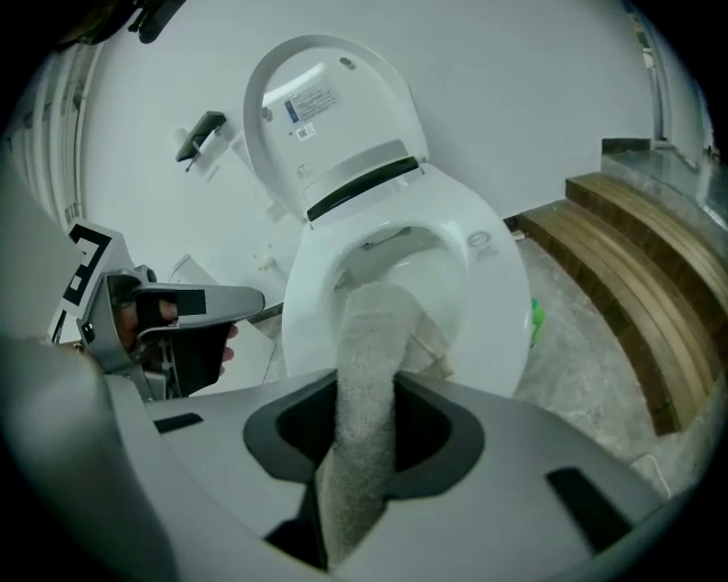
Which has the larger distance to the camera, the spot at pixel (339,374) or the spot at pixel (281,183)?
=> The spot at pixel (281,183).
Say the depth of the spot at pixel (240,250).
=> 865 millimetres.
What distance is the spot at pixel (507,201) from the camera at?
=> 612 millimetres.
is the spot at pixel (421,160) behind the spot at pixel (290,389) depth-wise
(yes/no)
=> Yes.
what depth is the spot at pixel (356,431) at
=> 76 millimetres.
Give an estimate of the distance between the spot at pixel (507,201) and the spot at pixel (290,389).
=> 980 millimetres.
